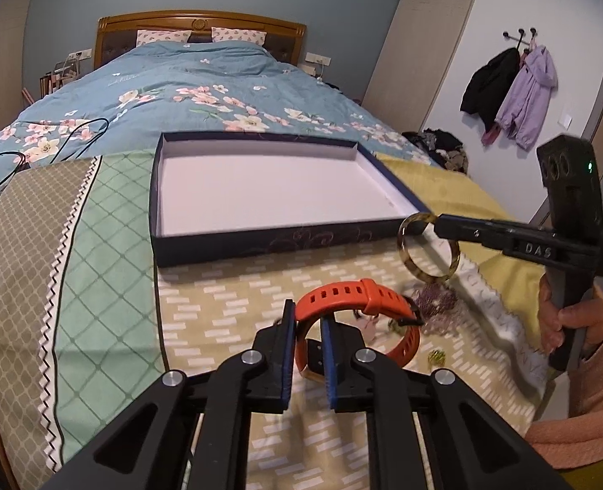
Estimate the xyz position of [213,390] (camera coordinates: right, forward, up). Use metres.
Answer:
(-0.025, 0.063, -0.042)

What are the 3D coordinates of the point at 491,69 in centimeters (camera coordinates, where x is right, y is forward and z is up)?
(126.1, 105.8, 116.1)

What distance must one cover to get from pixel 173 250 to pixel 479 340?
0.942 feet

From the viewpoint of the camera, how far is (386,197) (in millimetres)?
346

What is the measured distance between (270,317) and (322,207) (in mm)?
150

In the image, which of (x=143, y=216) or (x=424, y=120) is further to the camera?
(x=424, y=120)

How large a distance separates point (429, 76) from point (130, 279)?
2.390 meters

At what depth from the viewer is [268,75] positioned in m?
1.395

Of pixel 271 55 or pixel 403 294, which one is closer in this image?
pixel 403 294

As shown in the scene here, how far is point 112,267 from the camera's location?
160mm

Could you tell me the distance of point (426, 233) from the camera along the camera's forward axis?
1.018ft

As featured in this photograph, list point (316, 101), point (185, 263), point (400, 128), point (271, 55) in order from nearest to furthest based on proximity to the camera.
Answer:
point (185, 263)
point (316, 101)
point (271, 55)
point (400, 128)

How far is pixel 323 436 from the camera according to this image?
4.83 inches

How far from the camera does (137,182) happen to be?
0.235 metres

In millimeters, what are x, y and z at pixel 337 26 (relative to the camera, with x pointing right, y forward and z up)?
(323, 1768, 2051)

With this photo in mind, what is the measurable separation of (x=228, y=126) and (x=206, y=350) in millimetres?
498

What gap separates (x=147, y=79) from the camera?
0.669 meters

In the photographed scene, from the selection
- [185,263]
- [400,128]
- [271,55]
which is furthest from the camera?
[400,128]

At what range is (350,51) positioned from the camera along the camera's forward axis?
2.005m

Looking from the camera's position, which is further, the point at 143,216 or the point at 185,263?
the point at 143,216

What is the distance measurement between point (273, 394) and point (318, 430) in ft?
0.296

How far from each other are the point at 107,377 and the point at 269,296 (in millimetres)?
130

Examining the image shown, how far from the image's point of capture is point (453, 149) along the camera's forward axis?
4.914 ft
